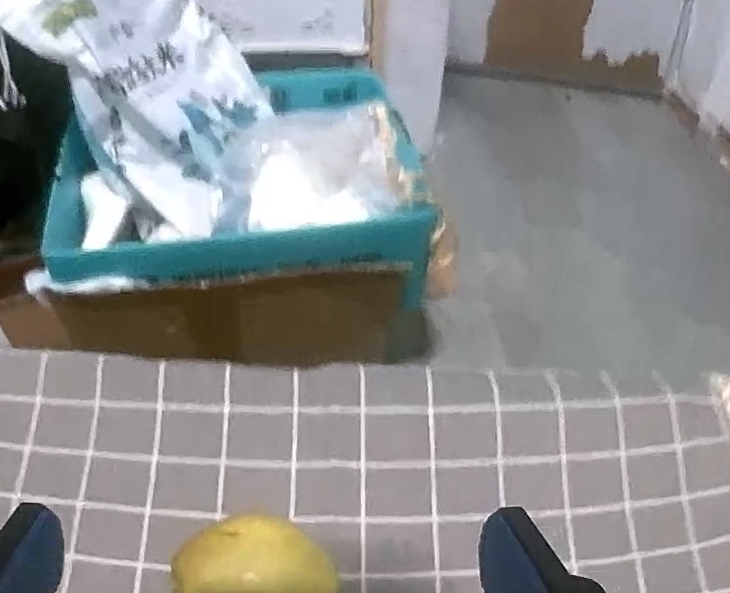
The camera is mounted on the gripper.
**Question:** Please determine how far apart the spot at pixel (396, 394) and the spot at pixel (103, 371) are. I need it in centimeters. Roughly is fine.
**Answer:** Looks like 18 cm.

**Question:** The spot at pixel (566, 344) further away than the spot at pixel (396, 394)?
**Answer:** Yes.

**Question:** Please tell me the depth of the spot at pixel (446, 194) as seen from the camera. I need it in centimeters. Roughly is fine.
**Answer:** Approximately 120 cm.

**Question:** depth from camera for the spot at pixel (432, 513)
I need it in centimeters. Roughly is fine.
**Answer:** It's roughly 33 cm from the lens.

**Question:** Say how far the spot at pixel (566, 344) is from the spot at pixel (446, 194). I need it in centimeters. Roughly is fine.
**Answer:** 41 cm

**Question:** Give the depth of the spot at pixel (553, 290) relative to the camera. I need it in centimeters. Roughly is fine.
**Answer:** 102 cm.

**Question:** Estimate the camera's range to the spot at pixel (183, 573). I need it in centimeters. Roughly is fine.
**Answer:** 25 cm.

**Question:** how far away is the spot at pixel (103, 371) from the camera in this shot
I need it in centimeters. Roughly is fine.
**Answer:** Looks like 36 cm.

